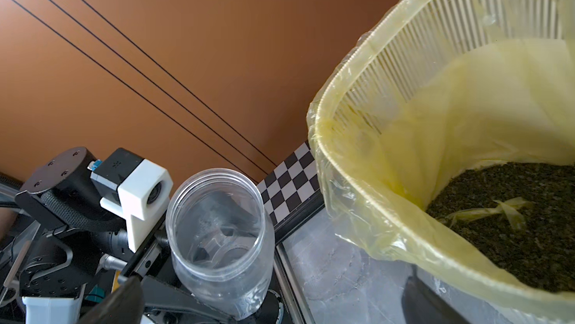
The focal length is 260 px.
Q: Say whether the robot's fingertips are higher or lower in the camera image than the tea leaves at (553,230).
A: Lower
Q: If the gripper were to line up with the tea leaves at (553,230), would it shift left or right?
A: Right
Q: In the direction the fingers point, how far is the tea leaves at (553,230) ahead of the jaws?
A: 171 mm
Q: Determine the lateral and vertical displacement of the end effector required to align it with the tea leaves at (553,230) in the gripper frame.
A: Right by 327 mm, then down by 134 mm
